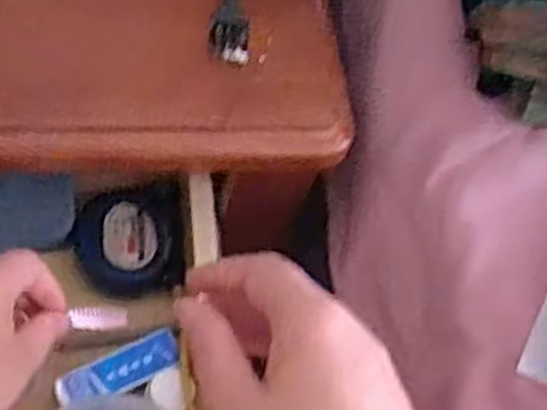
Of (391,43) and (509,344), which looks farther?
(391,43)

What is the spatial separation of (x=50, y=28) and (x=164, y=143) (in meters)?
0.083

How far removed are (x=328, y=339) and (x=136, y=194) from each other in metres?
0.256

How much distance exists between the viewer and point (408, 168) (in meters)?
0.469

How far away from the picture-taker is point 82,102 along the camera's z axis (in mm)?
385

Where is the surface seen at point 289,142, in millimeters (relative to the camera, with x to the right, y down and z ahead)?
(7, -31, 415)

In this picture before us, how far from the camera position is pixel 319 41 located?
17.07 inches

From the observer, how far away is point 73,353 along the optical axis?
1.608ft

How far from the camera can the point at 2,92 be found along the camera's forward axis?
1.242 feet

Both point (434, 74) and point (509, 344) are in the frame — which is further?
point (434, 74)

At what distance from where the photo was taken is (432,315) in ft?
1.497

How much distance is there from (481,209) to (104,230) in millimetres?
208

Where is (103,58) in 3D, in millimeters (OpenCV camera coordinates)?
(-84, -73, 400)

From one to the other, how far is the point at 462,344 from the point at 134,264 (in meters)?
0.184

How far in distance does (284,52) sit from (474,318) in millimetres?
162

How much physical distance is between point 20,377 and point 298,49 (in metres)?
0.213

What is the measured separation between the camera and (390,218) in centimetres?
48.0

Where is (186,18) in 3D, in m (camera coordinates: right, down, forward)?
(-0.044, -0.096, 0.421)

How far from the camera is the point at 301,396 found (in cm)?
26.9

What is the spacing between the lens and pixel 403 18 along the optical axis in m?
0.482
